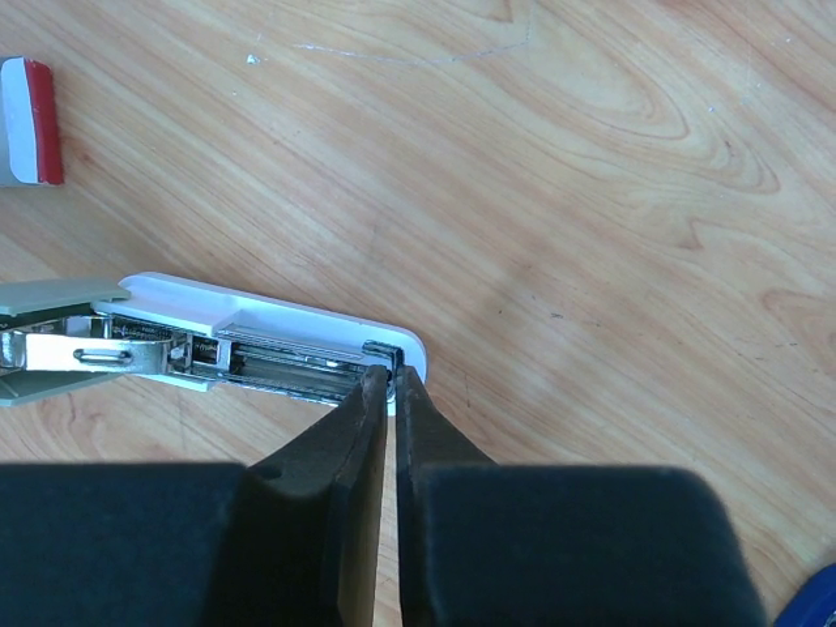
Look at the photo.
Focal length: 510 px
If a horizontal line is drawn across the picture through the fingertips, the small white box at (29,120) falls above it.
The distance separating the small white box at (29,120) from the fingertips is 14.1 cm.
